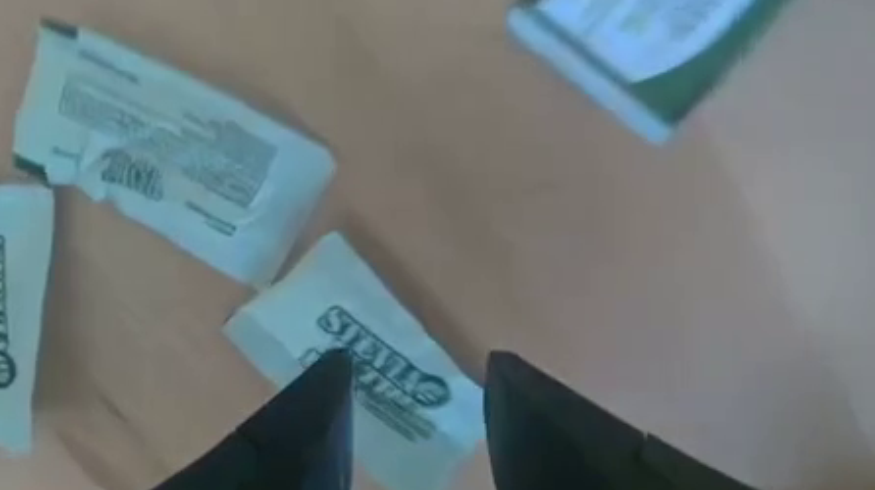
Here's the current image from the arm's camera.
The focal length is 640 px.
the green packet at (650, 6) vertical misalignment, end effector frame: 6.0 cm up
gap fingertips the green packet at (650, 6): 7.9 cm
